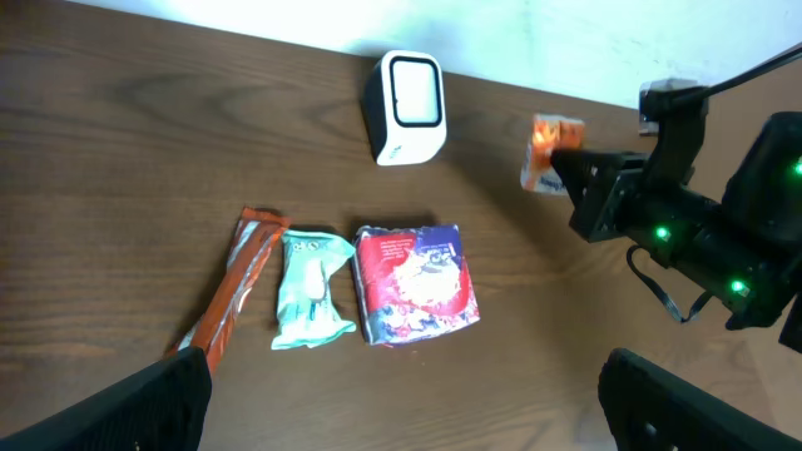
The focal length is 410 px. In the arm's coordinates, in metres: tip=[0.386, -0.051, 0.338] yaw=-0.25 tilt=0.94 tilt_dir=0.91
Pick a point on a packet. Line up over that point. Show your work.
Packet: at (318, 252)
Spot straight below the gripper: (222, 380)
Offset right in the image ≈ 0.069 m
Offset up in the image ≈ 0.125 m
Image right, in the arm's axes = (cos(yaw), sin(yaw)) = (cos(-0.25), sin(-0.25)) = (0.969, -0.247)
Image up, in the arm's axes = (-sin(yaw), cos(yaw)) = (0.247, 0.969)
Move = offset right · image right + offset up · image up = 0.069 · (0.969, -0.247) + 0.125 · (0.247, 0.969) = (0.098, 0.104) m
Goal = tip + move = (0.386, -0.051) + (0.098, 0.104) = (0.484, 0.053) m
Distance to move = √(0.098² + 0.104²) = 0.143 m
Lined up to begin with (within 0.02 m)? 0.143 ≥ 0.02, so no
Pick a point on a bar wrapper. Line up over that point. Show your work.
Bar wrapper: at (558, 132)
Spot straight below the gripper: (222, 380)
Offset right in the image ≈ 0.242 m
Offset up in the image ≈ 0.227 m
Image right, in the arm's axes = (cos(yaw), sin(yaw)) = (cos(-0.25), sin(-0.25)) = (0.969, -0.247)
Image up, in the arm's axes = (-sin(yaw), cos(yaw)) = (0.247, 0.969)
Move = offset right · image right + offset up · image up = 0.242 · (0.969, -0.247) + 0.227 · (0.247, 0.969) = (0.291, 0.160) m
Goal = tip + move = (0.386, -0.051) + (0.291, 0.160) = (0.677, 0.109) m
Distance to move = √(0.291² + 0.160²) = 0.332 m
Lined up to begin with (within 0.02 m)? 0.332 ≥ 0.02, so no
